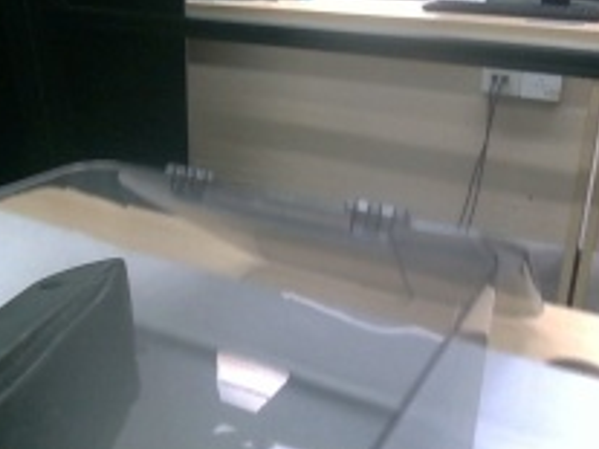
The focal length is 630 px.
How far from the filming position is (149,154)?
1.467 m

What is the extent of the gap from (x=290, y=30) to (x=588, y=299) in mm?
971

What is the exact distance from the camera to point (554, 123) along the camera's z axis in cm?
132.1

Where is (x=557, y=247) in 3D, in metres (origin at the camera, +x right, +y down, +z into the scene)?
(0.613, 0.055, 1.431)

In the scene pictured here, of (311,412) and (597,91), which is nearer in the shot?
(311,412)

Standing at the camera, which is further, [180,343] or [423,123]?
[423,123]

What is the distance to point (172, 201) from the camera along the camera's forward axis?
0.340 meters

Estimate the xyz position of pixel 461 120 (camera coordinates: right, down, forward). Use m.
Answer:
(0.373, -0.239, 1.413)

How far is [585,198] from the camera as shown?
4.432ft

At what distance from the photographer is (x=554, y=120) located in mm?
1319

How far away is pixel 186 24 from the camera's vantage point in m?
1.269

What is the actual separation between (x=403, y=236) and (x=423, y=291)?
0.089ft

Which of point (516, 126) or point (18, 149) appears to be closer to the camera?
point (516, 126)

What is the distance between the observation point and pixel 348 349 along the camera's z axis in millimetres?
344

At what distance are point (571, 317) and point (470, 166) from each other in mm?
1073

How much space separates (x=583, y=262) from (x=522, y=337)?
115.2cm

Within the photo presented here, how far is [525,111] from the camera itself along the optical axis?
1.338 meters

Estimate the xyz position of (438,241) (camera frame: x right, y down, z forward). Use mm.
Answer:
(60, 7, 265)

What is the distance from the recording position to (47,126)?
5.002 feet

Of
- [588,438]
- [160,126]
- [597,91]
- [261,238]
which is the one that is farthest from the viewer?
[160,126]

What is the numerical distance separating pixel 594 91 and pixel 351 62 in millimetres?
559

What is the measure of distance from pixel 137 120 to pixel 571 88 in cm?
94.3

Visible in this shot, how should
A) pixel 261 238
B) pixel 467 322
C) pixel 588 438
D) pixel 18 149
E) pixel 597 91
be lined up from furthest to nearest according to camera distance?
pixel 18 149 > pixel 597 91 > pixel 261 238 > pixel 588 438 > pixel 467 322
